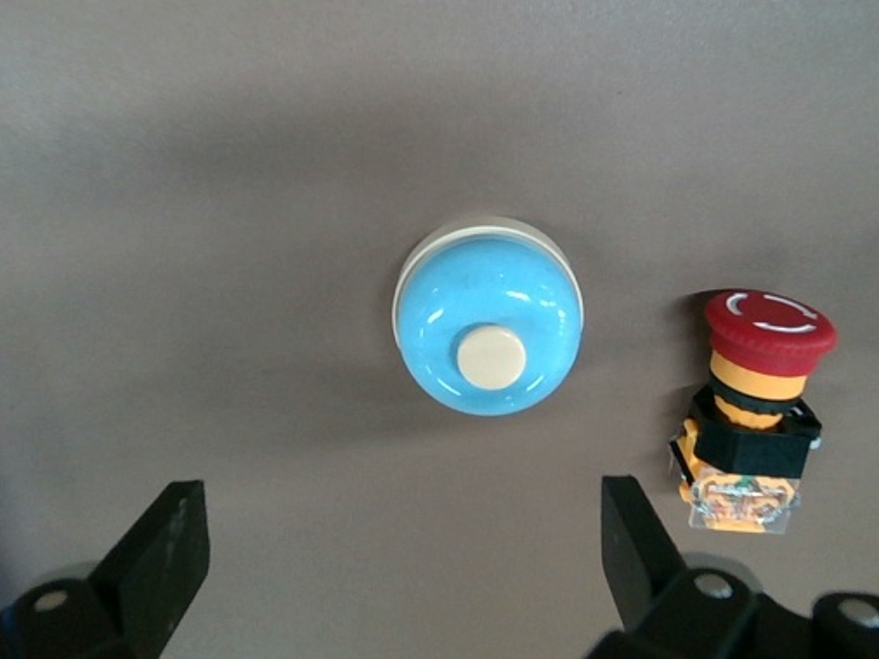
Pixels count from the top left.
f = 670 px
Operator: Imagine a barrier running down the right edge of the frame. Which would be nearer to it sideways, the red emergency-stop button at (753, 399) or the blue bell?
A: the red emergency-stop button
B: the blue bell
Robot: A: the red emergency-stop button
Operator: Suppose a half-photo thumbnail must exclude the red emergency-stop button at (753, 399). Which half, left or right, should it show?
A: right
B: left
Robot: B: left
